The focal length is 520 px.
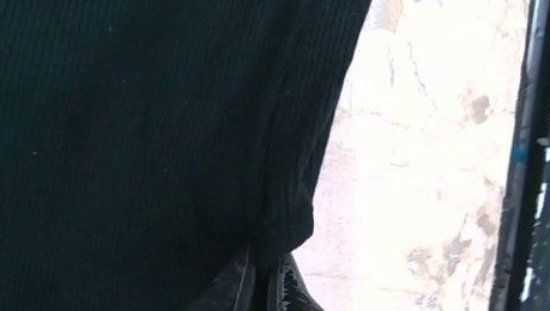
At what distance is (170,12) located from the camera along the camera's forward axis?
0.16m

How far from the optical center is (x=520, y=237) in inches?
10.20

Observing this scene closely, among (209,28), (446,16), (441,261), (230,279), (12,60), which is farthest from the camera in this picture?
(441,261)

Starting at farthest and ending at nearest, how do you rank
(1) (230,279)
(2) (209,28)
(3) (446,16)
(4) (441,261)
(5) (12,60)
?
(4) (441,261) > (3) (446,16) > (2) (209,28) > (5) (12,60) > (1) (230,279)

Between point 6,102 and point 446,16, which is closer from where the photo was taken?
point 6,102

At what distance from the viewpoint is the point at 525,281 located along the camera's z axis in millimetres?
265

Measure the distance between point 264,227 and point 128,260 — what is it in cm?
4.7

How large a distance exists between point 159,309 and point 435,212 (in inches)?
5.06

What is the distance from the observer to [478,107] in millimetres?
231

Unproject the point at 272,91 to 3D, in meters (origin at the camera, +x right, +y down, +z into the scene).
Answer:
(-0.001, -0.021, 0.168)

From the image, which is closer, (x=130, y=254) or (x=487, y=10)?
(x=130, y=254)

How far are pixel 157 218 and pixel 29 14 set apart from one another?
6.9 cm

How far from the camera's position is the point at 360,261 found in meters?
0.22

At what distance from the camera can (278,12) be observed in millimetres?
169

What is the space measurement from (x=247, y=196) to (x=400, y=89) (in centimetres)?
8.6

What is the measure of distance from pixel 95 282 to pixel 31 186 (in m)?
0.04

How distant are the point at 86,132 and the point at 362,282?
12.9cm

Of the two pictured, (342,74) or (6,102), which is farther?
(342,74)

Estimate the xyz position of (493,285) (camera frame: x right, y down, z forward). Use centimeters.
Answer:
(11.2, 6.6, 25.7)

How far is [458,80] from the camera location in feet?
0.73

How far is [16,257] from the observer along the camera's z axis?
154mm

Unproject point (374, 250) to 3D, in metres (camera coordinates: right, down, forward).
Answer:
(0.043, 0.041, 0.220)

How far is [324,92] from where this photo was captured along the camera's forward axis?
17.1 centimetres
